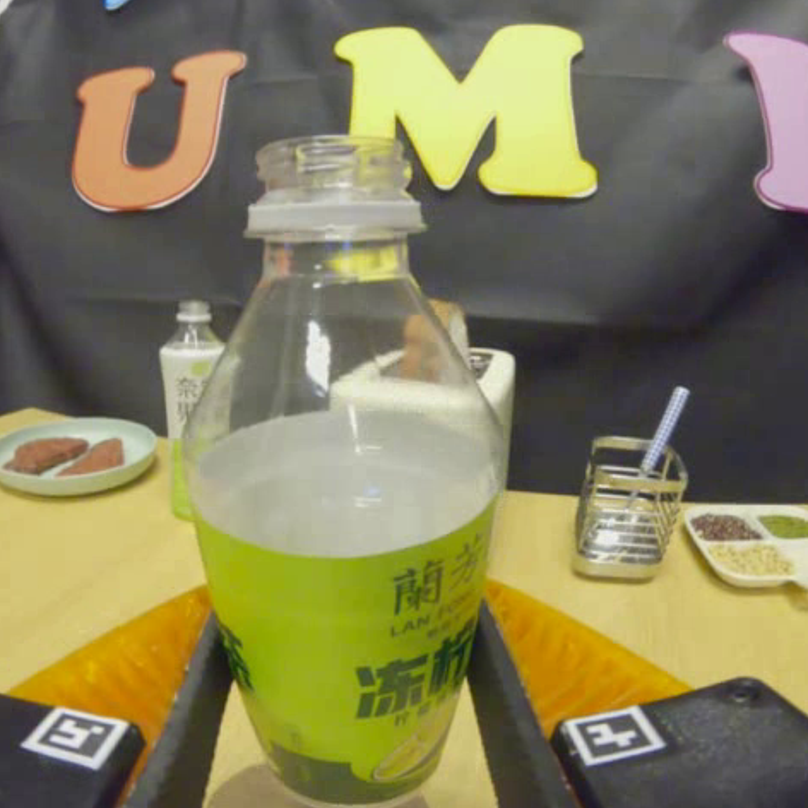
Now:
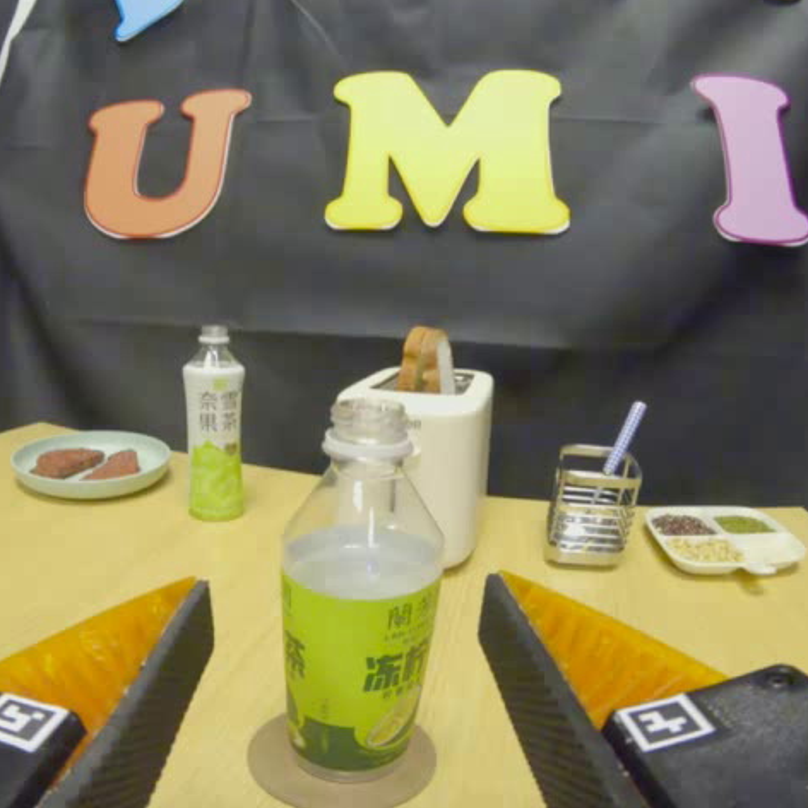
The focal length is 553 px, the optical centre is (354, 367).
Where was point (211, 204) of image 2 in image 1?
[204, 171]
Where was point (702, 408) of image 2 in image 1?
[744, 393]
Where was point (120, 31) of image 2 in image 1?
[110, 0]
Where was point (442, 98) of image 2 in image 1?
[453, 53]
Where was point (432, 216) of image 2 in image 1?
[444, 179]
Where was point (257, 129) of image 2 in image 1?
[253, 91]
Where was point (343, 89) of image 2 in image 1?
[345, 47]
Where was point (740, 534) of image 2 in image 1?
[788, 540]
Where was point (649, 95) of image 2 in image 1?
[678, 51]
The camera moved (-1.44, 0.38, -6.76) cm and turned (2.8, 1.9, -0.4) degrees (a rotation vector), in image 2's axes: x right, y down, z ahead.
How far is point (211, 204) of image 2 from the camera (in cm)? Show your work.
Same point in image 1: (204, 171)
Lens distortion: too large to triangulate
Depth ≈ 75.0 cm
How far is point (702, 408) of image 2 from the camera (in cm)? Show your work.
Same point in image 1: (744, 393)
Lens distortion: too large to triangulate
Depth ≈ 58.0 cm
